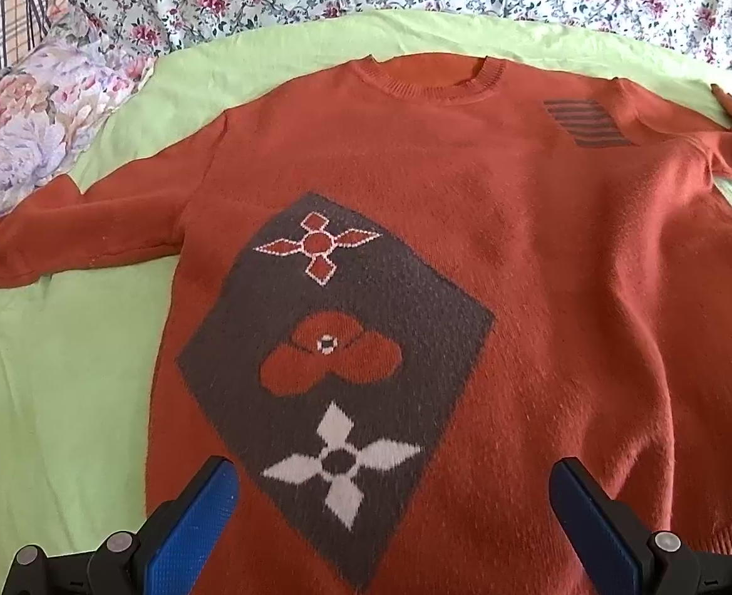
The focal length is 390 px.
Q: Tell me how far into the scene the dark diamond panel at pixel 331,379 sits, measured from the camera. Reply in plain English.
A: I'd say 20.3 cm.
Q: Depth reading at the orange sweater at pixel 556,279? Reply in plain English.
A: About 23.1 cm from the camera.
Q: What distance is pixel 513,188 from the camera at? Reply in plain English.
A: Depth: 28.2 cm.
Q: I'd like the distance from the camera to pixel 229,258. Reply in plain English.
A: Roughly 26.7 cm.
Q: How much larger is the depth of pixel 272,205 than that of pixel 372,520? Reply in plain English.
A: Pixel 272,205 is 13.9 cm farther back.
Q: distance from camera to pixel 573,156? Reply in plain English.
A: That's 30.0 cm.
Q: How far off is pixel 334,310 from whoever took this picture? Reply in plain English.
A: 22.9 cm from the camera.
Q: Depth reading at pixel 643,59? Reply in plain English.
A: The depth is 42.0 cm.
